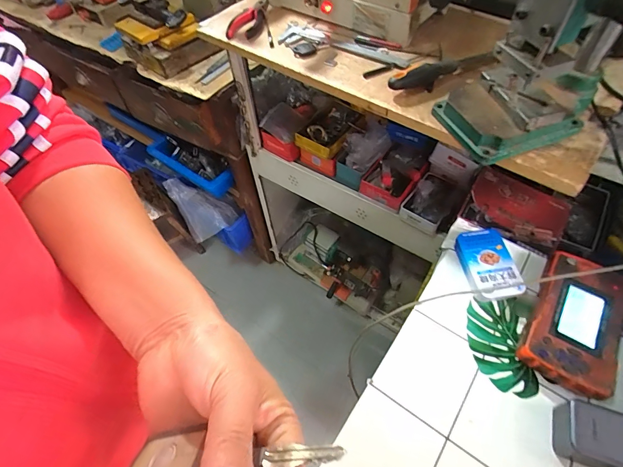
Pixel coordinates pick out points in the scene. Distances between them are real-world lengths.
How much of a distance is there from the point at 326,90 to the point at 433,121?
0.177 meters

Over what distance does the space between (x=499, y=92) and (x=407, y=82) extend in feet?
0.394

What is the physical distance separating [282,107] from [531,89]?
0.557 metres

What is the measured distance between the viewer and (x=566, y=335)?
42.4cm

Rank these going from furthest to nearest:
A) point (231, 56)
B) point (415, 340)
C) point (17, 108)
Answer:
point (231, 56) > point (415, 340) > point (17, 108)

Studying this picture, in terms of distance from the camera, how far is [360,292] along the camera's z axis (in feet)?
3.790

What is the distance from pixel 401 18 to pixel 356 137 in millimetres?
259

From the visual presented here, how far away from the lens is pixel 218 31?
644 millimetres

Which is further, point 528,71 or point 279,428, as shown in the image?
point 528,71

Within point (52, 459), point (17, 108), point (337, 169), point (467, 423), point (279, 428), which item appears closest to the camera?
point (279, 428)

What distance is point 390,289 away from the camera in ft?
3.787

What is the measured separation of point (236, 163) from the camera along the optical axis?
3.209 feet

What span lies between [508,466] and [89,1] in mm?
1241

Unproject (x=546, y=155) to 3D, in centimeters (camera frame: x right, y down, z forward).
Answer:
(27.4, -9.1, 41.3)

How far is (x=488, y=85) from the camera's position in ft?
1.428

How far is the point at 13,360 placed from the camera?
160 mm

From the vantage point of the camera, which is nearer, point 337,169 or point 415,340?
point 415,340

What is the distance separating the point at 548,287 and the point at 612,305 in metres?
0.085

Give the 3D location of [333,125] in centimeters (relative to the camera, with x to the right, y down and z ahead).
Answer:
(5.1, -25.5, 83.2)

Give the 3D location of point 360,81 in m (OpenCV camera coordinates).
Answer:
(0.072, -0.225, 0.523)

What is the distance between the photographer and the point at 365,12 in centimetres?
56.2

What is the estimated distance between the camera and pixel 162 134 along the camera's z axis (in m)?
1.120

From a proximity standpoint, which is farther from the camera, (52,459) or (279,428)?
(52,459)
